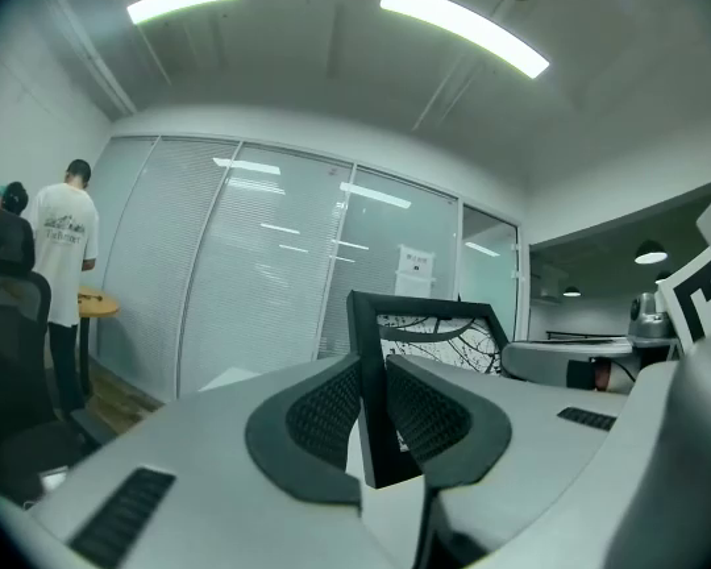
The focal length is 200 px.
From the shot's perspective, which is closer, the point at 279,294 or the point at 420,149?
the point at 279,294

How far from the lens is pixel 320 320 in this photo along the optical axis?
157.1 centimetres

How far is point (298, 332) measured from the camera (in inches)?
61.07

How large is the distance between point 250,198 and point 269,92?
4.900ft

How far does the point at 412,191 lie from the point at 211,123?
237.4cm

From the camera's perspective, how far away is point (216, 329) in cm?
145.4

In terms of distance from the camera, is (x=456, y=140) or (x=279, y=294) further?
(x=456, y=140)

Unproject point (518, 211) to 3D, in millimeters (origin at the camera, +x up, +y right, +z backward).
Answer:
(923, 2154, -2037)

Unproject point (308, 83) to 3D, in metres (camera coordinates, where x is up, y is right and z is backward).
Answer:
(2.437, -0.638, -1.716)

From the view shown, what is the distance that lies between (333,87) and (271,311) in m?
2.651

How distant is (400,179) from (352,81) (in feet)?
5.276

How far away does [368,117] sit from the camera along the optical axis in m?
1.807

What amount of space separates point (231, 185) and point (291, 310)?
1.259 metres

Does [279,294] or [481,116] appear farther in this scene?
[481,116]

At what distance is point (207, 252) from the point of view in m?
1.474

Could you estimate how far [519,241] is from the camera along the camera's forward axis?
2.011 m

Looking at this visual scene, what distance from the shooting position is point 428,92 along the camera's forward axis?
1.712 metres

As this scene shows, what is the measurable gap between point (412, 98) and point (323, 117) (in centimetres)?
124.3

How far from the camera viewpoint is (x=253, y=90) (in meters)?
1.610

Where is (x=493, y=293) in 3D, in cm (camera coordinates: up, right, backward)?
(-13.4, 158.0, -200.9)

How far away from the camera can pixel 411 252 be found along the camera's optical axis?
1.743 metres
